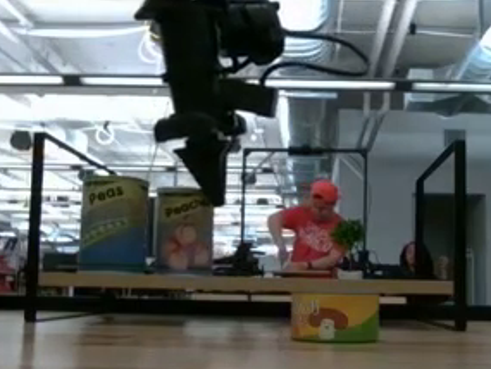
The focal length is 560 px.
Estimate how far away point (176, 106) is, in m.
0.588
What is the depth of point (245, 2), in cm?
62.4
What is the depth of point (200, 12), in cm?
57.3
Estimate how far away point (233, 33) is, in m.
0.597
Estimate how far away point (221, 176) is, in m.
0.610
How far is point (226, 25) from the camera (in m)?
0.599
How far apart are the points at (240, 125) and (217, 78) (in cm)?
9.2
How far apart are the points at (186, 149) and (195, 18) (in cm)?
13.2
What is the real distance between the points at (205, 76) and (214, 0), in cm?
9.0
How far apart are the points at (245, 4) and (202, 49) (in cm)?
8.9
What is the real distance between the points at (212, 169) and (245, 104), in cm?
7.9
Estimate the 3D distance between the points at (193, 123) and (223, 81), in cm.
8.6
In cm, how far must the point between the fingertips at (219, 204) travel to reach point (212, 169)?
4.2
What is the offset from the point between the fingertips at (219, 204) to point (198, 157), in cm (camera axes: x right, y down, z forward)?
-1.8, -4.8, -2.4
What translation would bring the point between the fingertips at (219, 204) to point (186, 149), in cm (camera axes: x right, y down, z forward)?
-2.6, -5.4, -4.7
